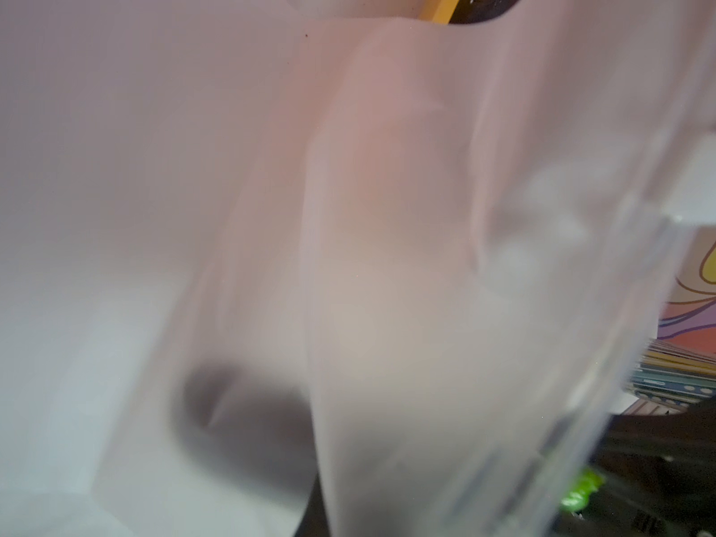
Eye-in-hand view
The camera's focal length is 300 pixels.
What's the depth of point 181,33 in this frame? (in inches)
5.6 inches
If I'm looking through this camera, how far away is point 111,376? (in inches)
5.6 inches
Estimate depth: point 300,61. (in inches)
6.7 inches
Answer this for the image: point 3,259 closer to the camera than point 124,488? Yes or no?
yes
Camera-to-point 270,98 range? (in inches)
6.5 inches
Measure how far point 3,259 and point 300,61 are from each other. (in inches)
6.6 inches
